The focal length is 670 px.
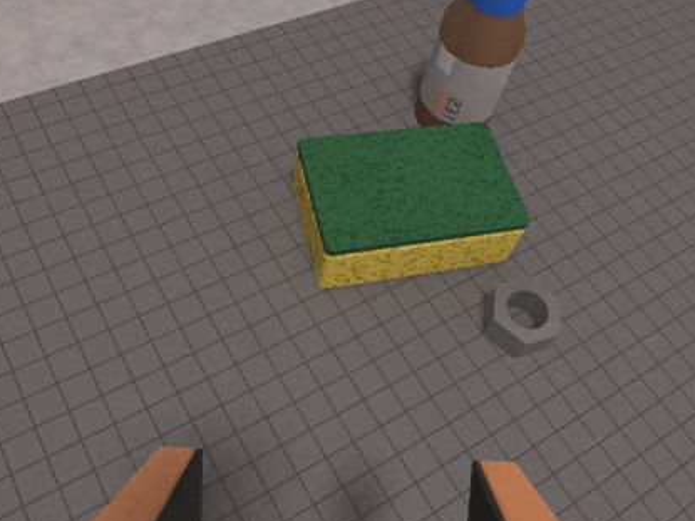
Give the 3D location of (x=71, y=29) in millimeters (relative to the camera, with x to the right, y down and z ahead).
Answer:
(-702, -588, 1703)

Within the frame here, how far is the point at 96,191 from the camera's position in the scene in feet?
1.097

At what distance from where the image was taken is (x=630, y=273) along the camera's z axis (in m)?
0.354

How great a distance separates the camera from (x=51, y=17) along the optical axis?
171.5 cm

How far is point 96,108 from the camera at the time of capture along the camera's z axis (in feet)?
1.190

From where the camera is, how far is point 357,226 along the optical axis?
0.300 m

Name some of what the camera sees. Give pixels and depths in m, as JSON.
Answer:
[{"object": "bottle", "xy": [476, 47], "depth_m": 0.329}, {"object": "nut", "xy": [533, 305], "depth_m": 0.325}, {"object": "sponge", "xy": [406, 201], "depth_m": 0.311}]

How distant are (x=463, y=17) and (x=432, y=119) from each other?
6.4 centimetres

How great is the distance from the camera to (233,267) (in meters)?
0.323

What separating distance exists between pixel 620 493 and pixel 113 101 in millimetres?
322

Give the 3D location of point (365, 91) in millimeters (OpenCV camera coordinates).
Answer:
(11, -101, 398)

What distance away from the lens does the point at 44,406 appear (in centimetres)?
27.6

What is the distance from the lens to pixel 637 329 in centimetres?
33.6

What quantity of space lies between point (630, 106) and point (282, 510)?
32.6 cm
